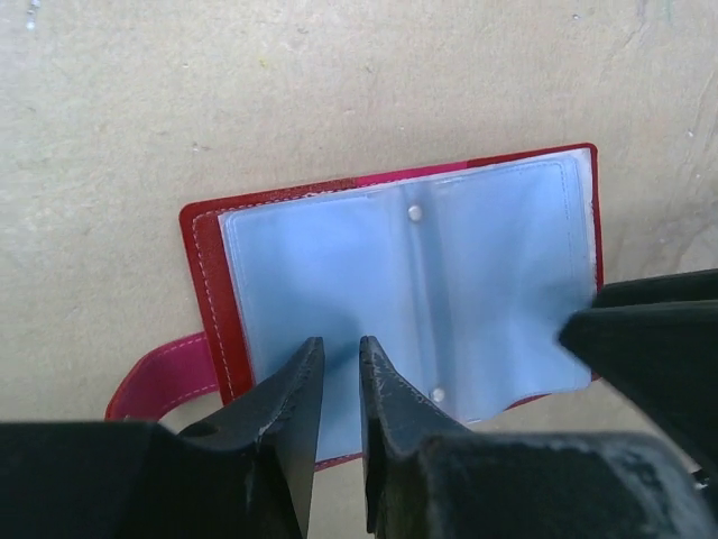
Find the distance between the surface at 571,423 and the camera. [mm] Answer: It's about 202 millimetres away.
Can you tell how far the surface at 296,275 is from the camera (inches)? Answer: Looks like 5.7 inches.
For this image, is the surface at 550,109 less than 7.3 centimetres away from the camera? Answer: No
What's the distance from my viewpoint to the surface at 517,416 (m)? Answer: Close to 0.191 metres.
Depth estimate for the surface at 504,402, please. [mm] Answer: That's 175 millimetres.
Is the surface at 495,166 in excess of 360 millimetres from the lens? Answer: No
